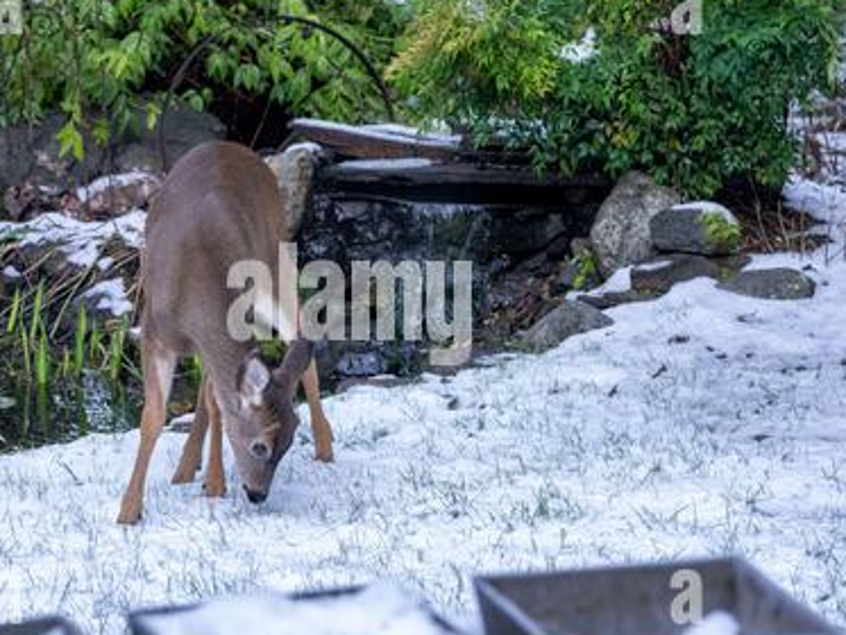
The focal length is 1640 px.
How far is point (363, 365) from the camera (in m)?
10.297
